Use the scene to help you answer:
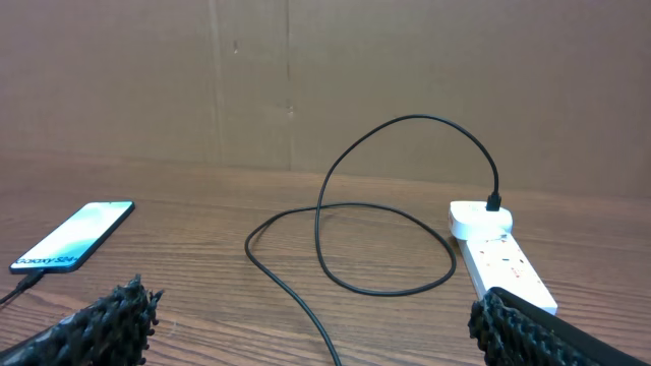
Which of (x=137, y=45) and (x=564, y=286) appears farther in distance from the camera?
(x=137, y=45)

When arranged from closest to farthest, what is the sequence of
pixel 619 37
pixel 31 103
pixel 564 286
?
pixel 564 286 → pixel 619 37 → pixel 31 103

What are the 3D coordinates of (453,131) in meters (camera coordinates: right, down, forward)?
(0.226, -0.087, 0.571)

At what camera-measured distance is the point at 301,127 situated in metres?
0.621

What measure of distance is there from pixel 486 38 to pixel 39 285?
677mm

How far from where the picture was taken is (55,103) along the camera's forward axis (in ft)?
2.316

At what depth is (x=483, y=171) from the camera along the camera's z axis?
0.589m

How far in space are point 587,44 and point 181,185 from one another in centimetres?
68.9

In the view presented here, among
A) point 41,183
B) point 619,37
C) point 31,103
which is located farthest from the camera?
point 31,103

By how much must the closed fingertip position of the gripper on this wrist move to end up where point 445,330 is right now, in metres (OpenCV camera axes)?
(0.116, 0.107, 0.217)

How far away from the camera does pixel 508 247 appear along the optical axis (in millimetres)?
380

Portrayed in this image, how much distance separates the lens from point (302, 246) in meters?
0.434

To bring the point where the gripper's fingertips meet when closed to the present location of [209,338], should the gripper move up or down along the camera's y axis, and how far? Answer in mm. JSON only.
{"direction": "down", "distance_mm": 111}

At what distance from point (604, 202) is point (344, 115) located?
454 millimetres

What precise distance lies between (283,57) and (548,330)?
22.61 inches

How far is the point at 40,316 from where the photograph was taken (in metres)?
0.328

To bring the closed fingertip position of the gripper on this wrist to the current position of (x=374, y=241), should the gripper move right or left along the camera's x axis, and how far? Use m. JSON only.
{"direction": "right", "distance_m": 0.070}

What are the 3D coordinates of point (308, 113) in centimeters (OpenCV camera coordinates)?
(-2.6, -12.5, 60.7)

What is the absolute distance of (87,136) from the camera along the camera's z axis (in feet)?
2.384

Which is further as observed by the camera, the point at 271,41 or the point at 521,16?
the point at 271,41

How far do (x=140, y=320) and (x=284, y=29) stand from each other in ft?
1.813

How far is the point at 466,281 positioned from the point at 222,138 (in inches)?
19.95

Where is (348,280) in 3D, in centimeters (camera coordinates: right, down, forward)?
(2.9, 11.2, 37.6)

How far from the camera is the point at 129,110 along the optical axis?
2.224 ft

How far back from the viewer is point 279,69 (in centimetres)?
58.4

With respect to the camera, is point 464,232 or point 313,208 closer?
point 464,232

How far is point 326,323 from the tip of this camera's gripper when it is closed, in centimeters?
24.9
